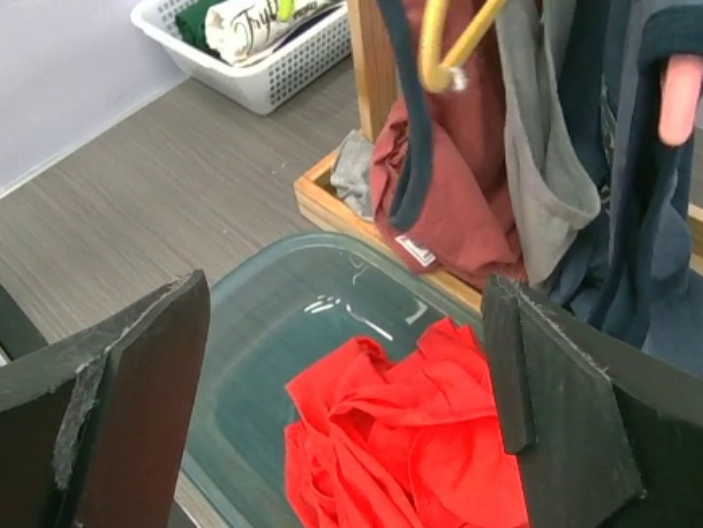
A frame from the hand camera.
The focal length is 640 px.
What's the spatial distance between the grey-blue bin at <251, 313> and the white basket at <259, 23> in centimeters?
A string stretched from the grey-blue bin at <251, 313> to the white basket at <259, 23> would measure 39.9 centimetres.
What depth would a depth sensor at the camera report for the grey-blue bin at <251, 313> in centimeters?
Looking through the camera, the grey-blue bin at <251, 313> is about 61.9 centimetres away.
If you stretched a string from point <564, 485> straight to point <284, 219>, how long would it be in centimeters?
The straight-line distance between point <564, 485> and point <284, 219> is 65.2 centimetres.
